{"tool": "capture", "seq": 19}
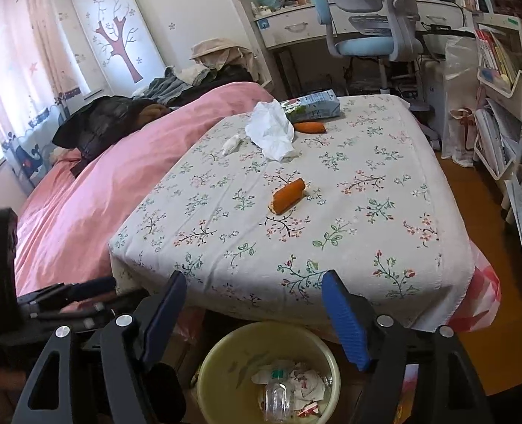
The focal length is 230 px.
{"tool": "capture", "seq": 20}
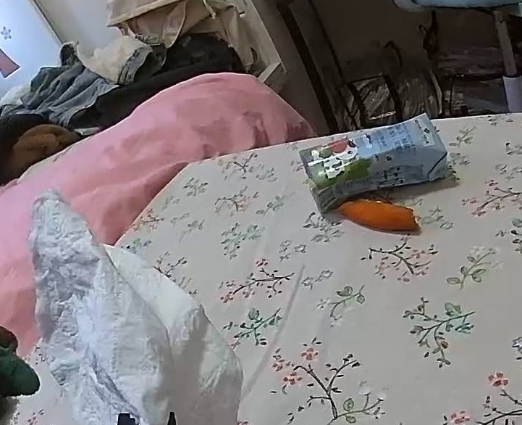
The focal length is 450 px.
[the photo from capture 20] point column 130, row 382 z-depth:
0.11 meters.
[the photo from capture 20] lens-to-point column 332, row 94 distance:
1.46 meters.
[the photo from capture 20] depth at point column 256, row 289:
0.34 meters.
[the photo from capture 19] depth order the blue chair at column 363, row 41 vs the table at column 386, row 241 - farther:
The blue chair.
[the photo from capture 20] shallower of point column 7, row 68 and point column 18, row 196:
Point column 18, row 196.
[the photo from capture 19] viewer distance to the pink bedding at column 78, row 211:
0.40 meters.
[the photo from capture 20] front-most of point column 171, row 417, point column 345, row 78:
Point column 171, row 417.
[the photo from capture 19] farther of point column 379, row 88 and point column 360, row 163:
Point column 379, row 88.
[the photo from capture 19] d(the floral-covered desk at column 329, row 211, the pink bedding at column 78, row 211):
0.50 meters.
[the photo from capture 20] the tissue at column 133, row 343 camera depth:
0.12 meters.
